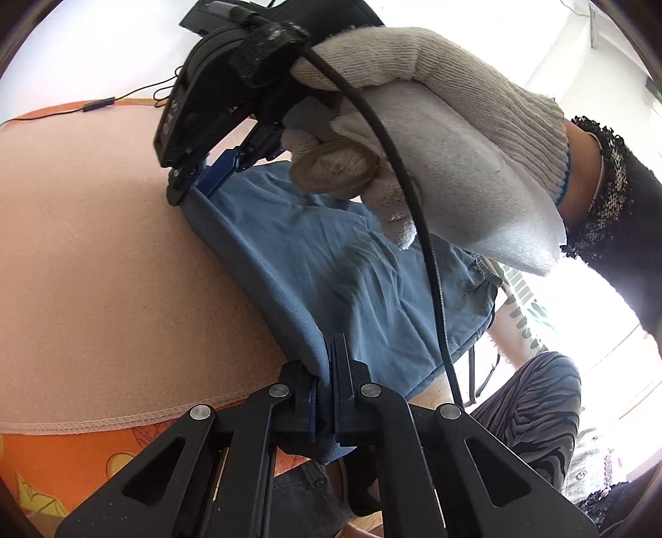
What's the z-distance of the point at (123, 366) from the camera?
Looks like 9.8 cm.
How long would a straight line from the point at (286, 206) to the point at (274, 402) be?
About 20.5 cm.
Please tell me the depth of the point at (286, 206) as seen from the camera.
About 24.2 cm.
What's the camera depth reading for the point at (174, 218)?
It's 18.8 cm away.
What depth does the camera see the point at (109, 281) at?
12.1 cm or so.
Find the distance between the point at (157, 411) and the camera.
Close to 9.4 cm.
